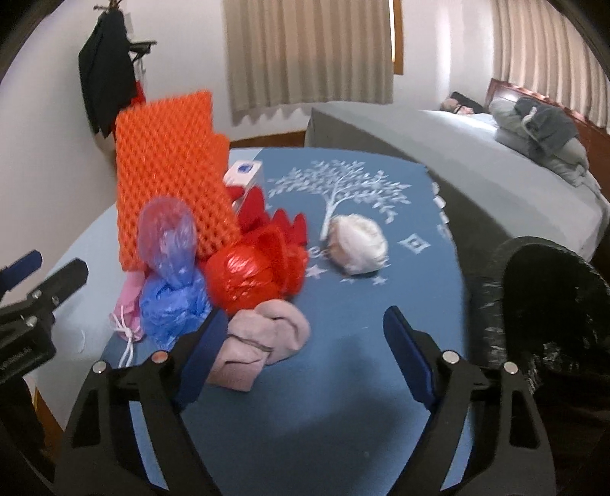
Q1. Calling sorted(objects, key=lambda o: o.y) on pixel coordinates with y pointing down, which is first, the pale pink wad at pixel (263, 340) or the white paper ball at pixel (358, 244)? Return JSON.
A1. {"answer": "the white paper ball"}

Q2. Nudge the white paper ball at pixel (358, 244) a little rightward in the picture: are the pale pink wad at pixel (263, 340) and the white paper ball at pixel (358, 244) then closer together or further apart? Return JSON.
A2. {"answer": "further apart"}

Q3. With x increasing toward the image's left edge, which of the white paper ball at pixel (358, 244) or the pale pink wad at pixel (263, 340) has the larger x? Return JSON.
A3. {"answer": "the pale pink wad"}

